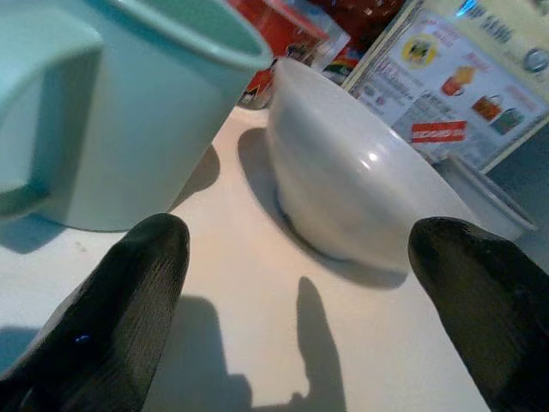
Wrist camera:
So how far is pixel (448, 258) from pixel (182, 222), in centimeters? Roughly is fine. 7 cm
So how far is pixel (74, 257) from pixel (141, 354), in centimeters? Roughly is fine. 6 cm
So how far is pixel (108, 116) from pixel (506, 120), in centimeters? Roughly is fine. 31 cm
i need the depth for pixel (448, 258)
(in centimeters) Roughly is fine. 8 cm
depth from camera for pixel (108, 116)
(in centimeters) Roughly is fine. 9 cm
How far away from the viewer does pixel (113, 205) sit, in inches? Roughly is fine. 5 in
